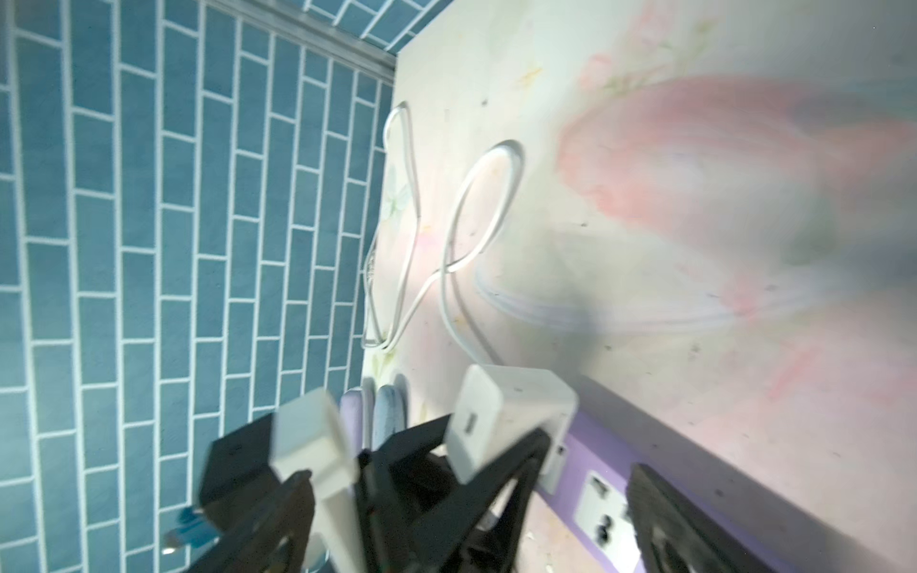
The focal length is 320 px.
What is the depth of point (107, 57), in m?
0.404
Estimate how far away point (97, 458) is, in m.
0.479
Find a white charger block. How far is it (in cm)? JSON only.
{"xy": [511, 400], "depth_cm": 14.5}
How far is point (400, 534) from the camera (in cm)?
13.7
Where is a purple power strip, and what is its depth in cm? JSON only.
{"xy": [600, 452], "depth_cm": 17.7}
